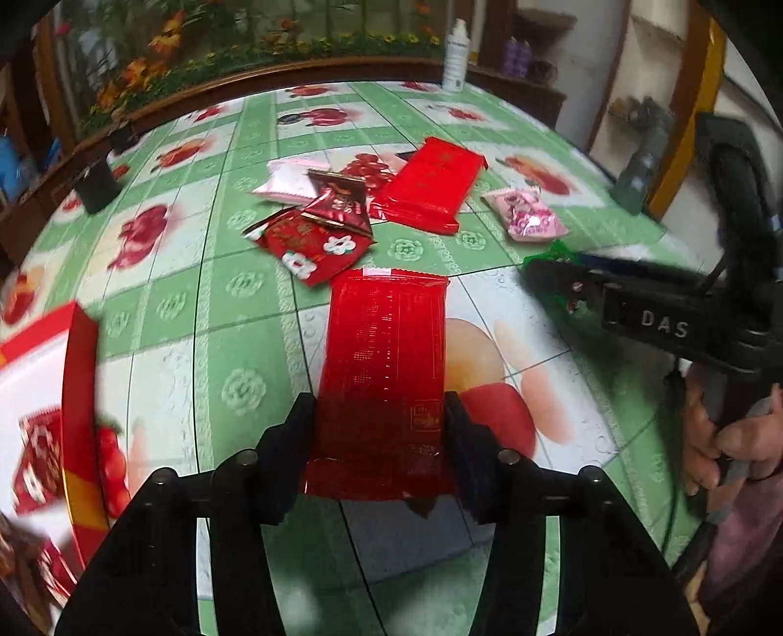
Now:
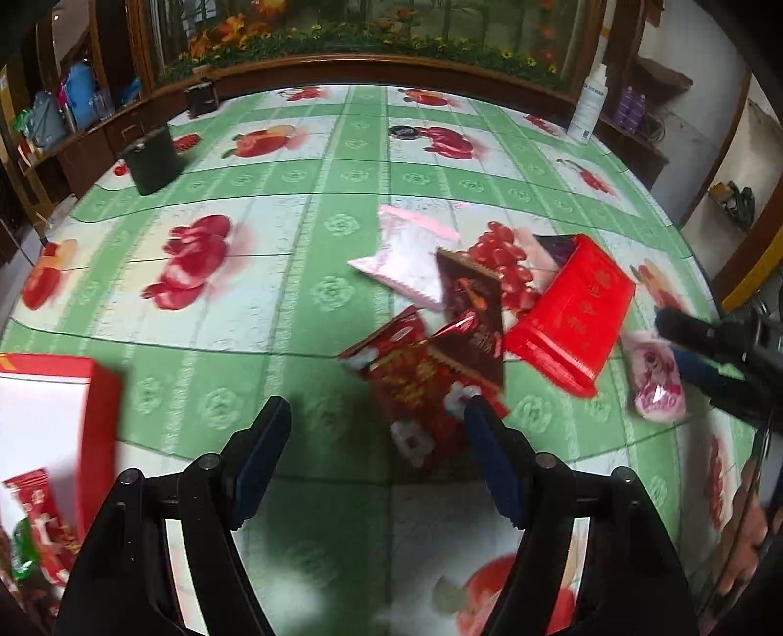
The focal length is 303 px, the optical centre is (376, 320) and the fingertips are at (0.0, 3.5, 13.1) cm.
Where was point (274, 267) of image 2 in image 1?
[200, 219]
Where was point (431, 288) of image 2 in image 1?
[308, 192]
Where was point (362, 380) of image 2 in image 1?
[267, 253]
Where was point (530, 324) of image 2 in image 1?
[384, 194]
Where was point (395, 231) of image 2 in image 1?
[276, 168]
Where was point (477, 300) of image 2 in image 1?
[342, 191]
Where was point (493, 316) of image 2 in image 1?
[356, 197]
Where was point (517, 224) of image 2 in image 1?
[381, 151]
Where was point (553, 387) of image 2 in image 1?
[420, 232]
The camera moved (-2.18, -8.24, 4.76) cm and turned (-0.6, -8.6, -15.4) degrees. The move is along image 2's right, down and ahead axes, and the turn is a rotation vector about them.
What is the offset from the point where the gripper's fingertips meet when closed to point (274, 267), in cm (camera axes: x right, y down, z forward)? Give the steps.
Match in image 1: (200, 219)
Lens distortion: too large to triangulate
Estimated depth ~ 17.1 cm
Right of the camera ~ -6.1 cm
Down from the camera ~ -3.2 cm
Offset = (right, down, depth) - fingertips = (-6.1, -3.2, 17.1) - (0.0, 3.5, 13.1) = (-6.1, -6.7, 4.0) cm
Is that point where the fingertips would close? no
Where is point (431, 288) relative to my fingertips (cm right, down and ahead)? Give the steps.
Match in image 1: (308, 192)
Lens distortion: too large to triangulate
Estimated depth ~ 14.7 cm
Right of the camera = (x - centre x) * depth / focal length = (431 - 376) * 14.7 / 303 = 2.7 cm
Down from the camera = (y - centre y) * depth / focal length = (288 - 320) * 14.7 / 303 = -1.6 cm
Offset = (right, down, depth) - fingertips = (2.7, -1.6, 14.7) - (0.0, 3.5, 13.1) = (2.7, -5.1, 1.6) cm
Is that point where the fingertips would close? no
